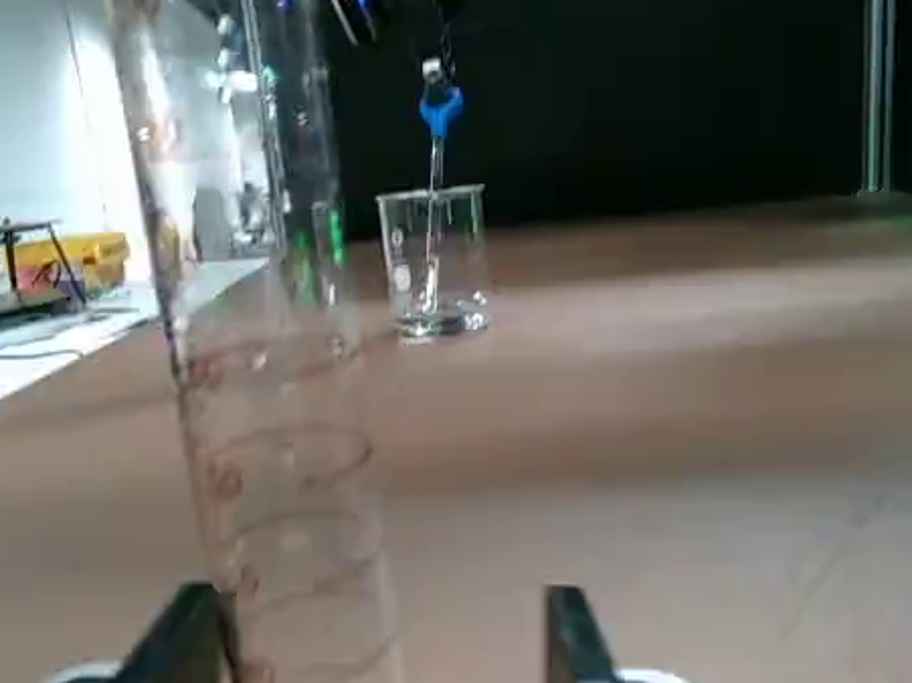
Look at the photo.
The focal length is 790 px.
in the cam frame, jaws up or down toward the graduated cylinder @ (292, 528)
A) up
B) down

A

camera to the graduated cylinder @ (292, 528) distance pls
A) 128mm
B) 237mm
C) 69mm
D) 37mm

A

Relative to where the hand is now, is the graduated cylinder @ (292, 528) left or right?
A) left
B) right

A

